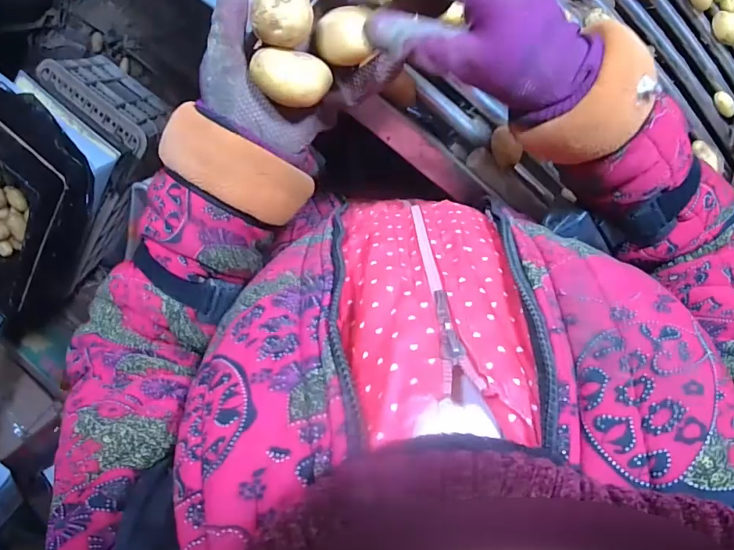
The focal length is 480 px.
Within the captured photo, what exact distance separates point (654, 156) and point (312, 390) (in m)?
0.224

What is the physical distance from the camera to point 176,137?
11.62 inches

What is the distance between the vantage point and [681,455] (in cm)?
13.7

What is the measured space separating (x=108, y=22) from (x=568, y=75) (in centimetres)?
124.3

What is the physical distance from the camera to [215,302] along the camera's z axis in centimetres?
33.4

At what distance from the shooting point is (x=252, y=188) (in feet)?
1.003

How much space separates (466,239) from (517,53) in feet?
0.341

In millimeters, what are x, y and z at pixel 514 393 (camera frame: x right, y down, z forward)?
(58, 48, 180)

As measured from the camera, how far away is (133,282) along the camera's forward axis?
307 mm

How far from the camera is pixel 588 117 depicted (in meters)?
0.217

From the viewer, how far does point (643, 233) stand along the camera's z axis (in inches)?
10.92

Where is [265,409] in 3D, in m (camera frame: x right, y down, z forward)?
(-0.041, 0.055, 0.188)

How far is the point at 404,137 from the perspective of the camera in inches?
15.16

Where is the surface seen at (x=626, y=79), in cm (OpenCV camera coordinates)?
(13.5, -9.9, 20.8)

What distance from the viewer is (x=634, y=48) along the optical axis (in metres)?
0.211

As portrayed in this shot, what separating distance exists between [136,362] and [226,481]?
0.531 feet
